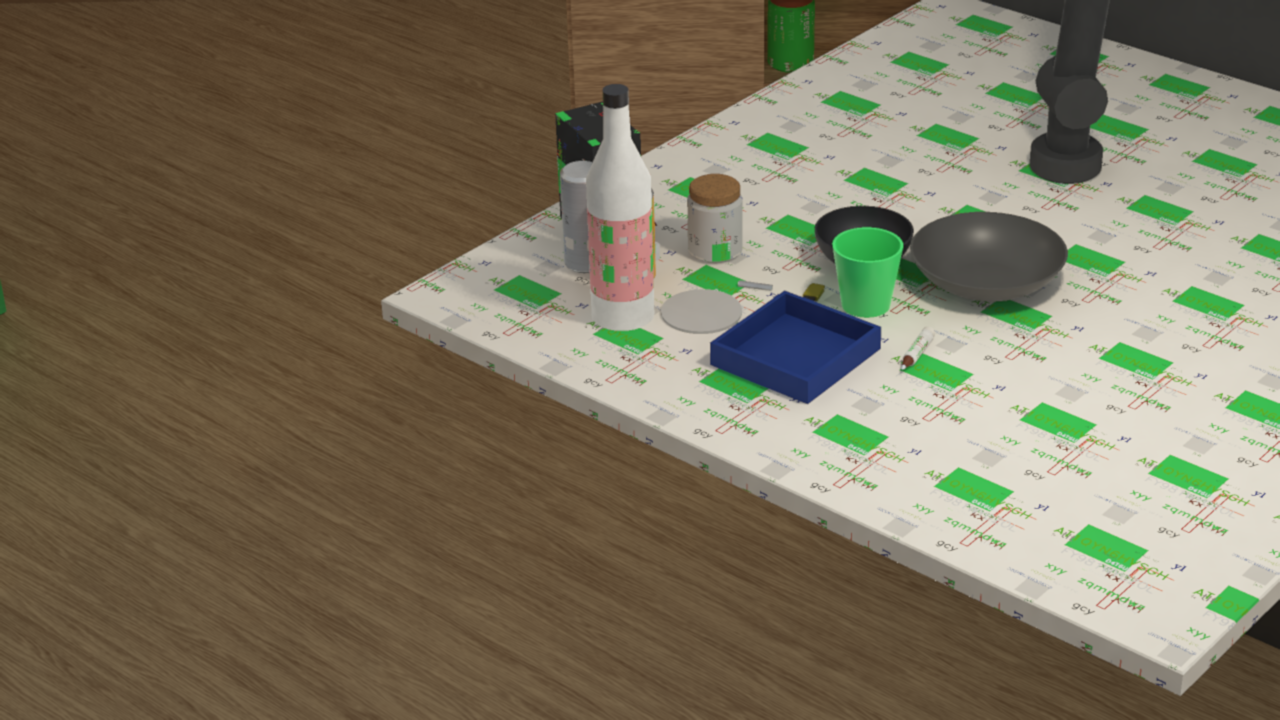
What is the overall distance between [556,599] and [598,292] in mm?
1202

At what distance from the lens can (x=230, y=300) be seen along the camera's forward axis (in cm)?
479.3

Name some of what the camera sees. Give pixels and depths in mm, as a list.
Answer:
- cup (867, 270): 2830 mm
- bowl (988, 255): 2984 mm

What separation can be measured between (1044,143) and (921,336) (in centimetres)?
49.1

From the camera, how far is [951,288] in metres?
2.863

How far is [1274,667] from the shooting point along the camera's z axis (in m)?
3.761

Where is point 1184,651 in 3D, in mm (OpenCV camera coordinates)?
(532, 285, 2338)

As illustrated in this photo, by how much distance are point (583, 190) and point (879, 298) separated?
38.3cm

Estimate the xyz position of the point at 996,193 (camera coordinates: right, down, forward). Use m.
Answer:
(0.466, -0.218, 3.131)

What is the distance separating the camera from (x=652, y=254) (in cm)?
284.7

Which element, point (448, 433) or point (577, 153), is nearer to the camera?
point (577, 153)

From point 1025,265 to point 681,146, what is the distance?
0.549m

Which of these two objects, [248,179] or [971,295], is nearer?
[971,295]

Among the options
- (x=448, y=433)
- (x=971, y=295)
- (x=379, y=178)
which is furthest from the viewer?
(x=379, y=178)

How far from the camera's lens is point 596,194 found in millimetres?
2778

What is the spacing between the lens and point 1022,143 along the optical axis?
3248 mm

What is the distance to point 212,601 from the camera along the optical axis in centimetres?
397.0

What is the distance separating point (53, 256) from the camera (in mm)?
4962
